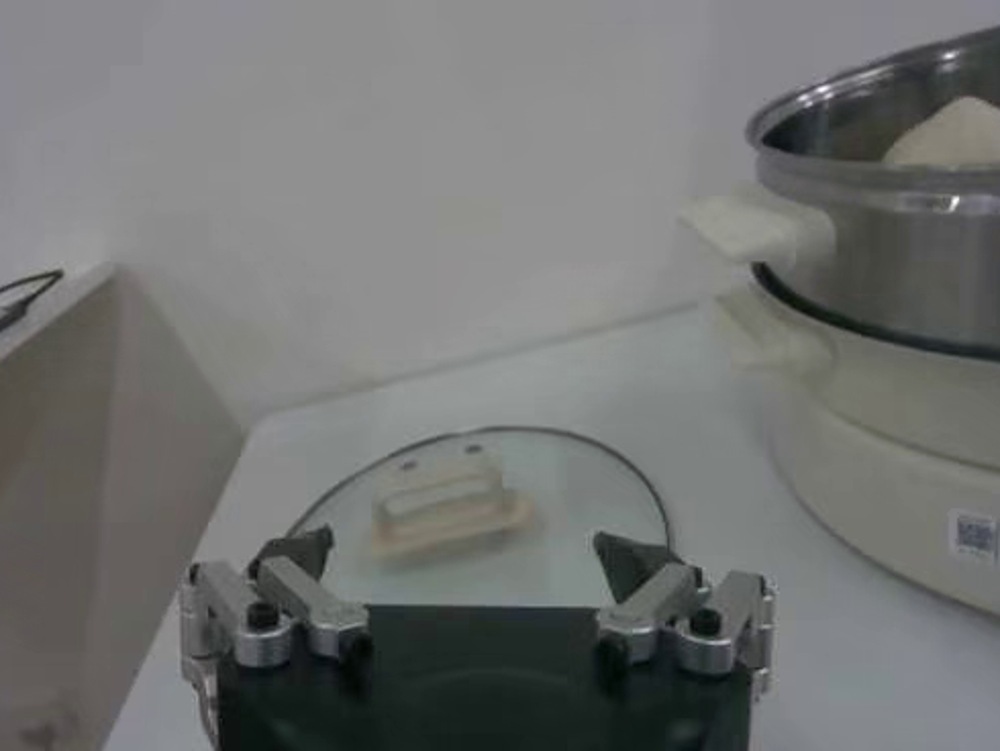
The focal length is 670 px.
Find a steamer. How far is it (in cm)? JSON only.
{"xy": [927, 437], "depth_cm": 29.4}
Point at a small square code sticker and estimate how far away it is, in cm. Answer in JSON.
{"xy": [972, 537], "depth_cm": 29.9}
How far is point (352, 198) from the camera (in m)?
0.626
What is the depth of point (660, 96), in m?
0.576
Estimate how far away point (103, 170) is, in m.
0.621
